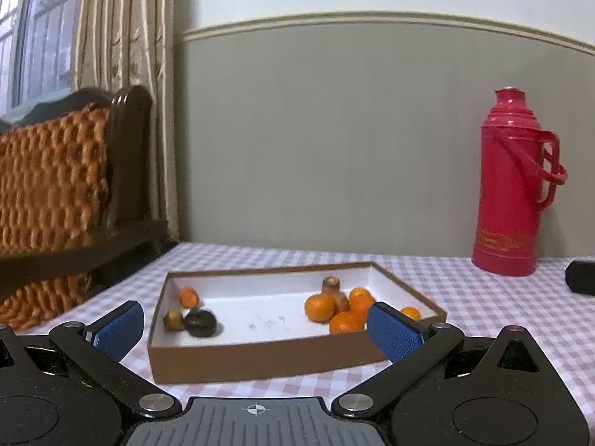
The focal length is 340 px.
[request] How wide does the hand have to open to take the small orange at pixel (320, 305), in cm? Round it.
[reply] 4
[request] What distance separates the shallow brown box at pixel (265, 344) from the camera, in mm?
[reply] 306
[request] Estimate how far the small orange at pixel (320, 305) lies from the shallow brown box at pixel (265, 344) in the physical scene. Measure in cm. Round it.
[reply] 14
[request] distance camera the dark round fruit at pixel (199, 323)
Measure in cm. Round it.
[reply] 39
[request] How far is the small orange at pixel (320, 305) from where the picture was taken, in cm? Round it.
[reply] 42
